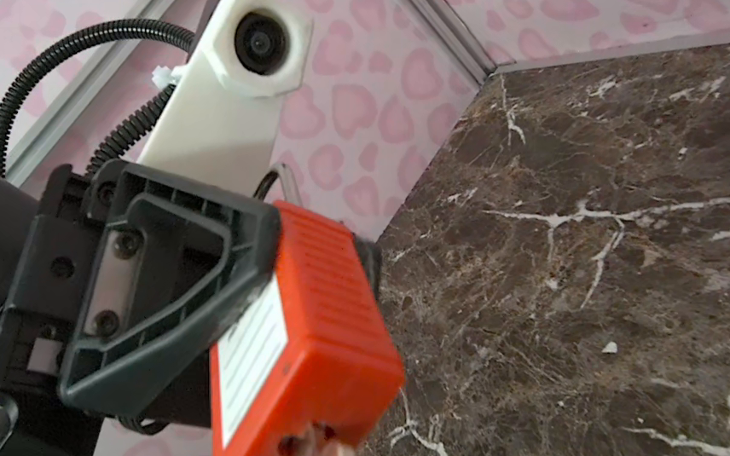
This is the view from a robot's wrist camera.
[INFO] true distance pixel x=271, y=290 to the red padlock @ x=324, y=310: 0.015 m.
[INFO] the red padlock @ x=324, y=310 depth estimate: 0.102 m.
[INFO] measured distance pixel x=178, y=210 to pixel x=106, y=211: 0.041 m.
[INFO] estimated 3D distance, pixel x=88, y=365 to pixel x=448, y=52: 0.774 m.
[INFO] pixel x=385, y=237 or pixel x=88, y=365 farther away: Pixel x=385, y=237.
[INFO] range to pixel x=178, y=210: 0.143 m.
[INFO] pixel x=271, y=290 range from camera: 0.112 m.
